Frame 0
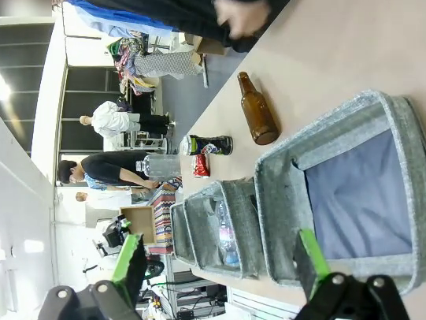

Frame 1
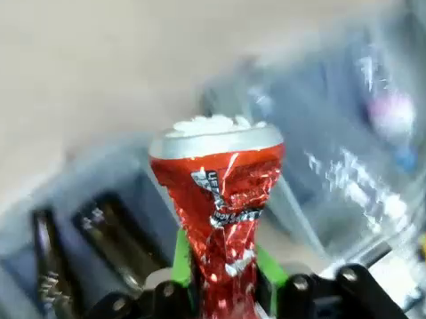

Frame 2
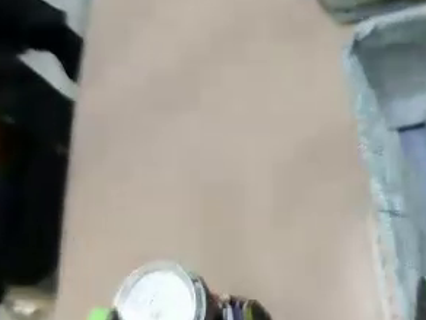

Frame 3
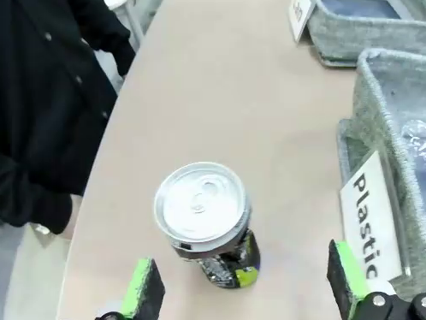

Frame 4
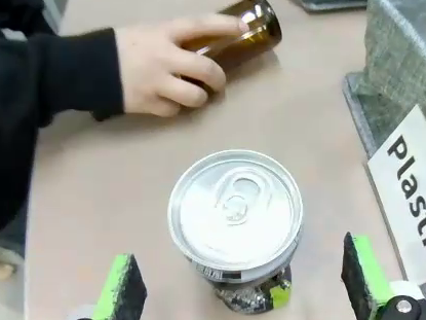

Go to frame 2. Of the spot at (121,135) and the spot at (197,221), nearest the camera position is the spot at (197,221).
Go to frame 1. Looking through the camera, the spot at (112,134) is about 0.34 metres away.
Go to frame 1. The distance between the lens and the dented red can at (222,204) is 0.11 metres.
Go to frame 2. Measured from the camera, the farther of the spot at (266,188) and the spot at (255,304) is the spot at (266,188).
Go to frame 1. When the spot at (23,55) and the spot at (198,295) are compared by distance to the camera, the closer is the spot at (198,295).
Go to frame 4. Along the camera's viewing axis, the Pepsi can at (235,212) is 0.15 metres out.
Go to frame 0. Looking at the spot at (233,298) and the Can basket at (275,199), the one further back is the spot at (233,298).
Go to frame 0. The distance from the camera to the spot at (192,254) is 1.08 metres.
